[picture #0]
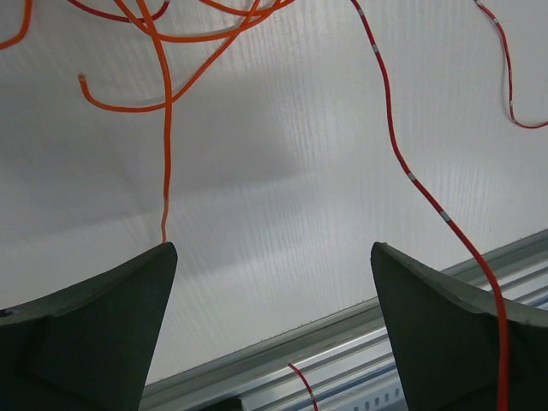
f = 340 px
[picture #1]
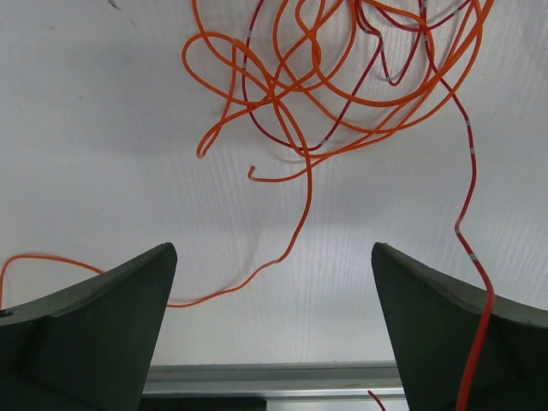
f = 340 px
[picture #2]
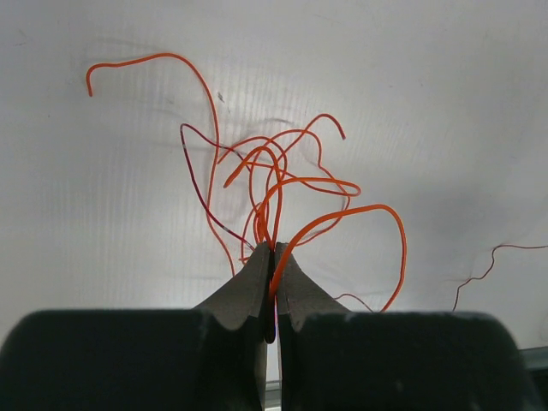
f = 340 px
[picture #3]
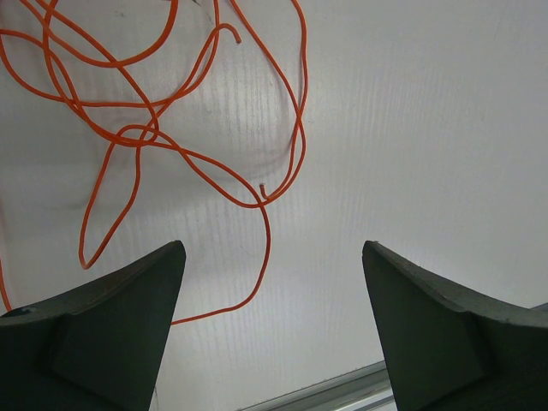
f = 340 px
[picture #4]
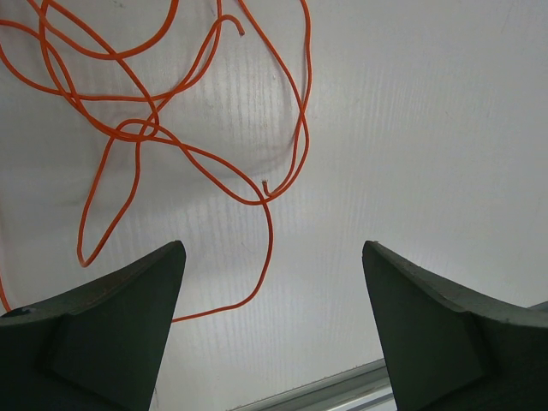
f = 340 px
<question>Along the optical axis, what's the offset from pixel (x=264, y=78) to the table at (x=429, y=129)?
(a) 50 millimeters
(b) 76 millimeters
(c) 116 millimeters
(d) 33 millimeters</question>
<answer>a</answer>
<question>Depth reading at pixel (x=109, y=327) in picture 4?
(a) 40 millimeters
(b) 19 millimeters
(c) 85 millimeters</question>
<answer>c</answer>
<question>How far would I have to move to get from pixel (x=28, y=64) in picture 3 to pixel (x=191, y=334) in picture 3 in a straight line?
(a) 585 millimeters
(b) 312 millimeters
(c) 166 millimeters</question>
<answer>c</answer>
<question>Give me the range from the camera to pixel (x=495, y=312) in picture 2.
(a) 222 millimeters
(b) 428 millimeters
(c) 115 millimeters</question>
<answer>b</answer>
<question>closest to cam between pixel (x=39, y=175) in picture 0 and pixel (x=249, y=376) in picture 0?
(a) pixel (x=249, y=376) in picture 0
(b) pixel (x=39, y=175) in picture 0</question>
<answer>b</answer>
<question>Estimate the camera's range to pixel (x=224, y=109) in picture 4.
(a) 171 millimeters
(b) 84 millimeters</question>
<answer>a</answer>
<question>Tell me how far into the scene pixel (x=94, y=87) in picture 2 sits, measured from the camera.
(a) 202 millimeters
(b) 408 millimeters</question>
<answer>a</answer>
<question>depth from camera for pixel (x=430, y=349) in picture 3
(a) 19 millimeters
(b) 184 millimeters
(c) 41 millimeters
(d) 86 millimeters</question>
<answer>d</answer>
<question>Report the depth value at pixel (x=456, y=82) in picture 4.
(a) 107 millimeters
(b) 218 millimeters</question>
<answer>b</answer>
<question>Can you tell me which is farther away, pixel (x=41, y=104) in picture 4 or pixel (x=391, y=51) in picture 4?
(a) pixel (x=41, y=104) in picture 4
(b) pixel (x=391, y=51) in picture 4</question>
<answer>b</answer>
